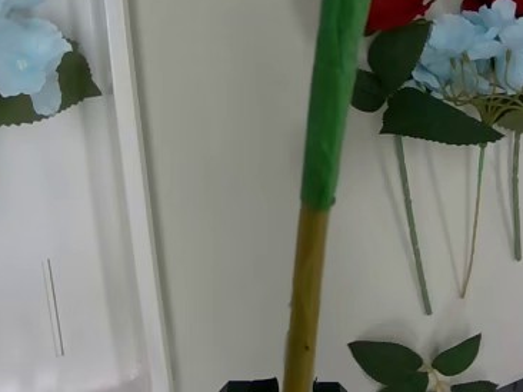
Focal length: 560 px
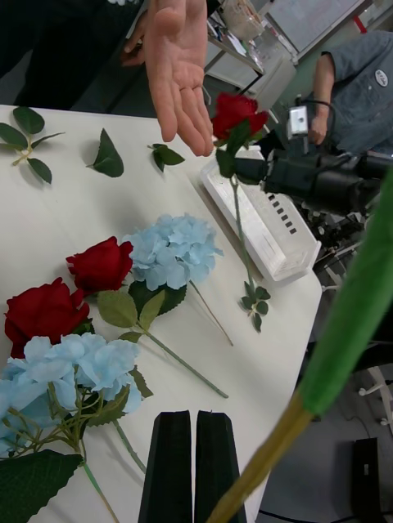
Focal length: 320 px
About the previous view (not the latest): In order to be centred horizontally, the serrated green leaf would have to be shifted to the left.
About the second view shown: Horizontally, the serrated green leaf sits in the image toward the left.
